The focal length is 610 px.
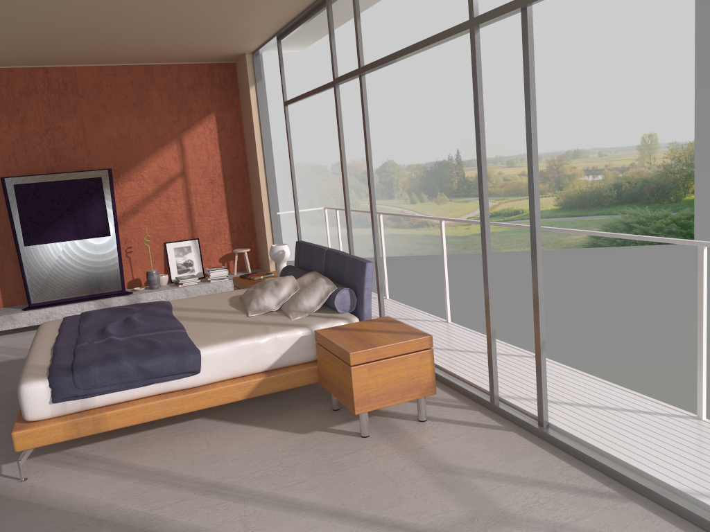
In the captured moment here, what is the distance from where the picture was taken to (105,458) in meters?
3.81

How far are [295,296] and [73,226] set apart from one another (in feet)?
13.3

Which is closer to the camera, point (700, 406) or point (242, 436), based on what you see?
point (700, 406)

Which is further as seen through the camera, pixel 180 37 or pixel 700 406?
pixel 180 37

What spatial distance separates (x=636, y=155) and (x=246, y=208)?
1810 centimetres

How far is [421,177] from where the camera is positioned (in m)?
24.5

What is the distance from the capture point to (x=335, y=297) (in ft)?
14.9

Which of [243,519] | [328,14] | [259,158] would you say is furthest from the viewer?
[259,158]

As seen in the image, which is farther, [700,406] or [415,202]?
[415,202]

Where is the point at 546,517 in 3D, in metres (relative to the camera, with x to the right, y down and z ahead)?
(0.87, 1.15, 2.80)

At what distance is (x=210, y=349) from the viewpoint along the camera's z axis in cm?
403

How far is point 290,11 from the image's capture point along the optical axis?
5973 mm

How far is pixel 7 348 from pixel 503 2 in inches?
830

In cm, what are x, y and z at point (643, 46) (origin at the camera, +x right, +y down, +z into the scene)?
(1006, -769, 2147)

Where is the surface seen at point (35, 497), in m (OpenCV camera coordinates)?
(-1.77, 1.28, 3.41)

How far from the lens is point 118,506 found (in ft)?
10.6

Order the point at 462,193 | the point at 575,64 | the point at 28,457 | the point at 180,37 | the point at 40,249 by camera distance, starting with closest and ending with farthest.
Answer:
the point at 28,457 → the point at 180,37 → the point at 40,249 → the point at 575,64 → the point at 462,193

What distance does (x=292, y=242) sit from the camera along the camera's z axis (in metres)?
26.6

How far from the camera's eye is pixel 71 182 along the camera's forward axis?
7426mm

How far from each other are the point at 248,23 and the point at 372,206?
2.53 metres

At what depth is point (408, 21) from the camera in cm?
2352

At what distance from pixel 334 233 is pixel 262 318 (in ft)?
70.2

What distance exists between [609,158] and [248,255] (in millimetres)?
17814
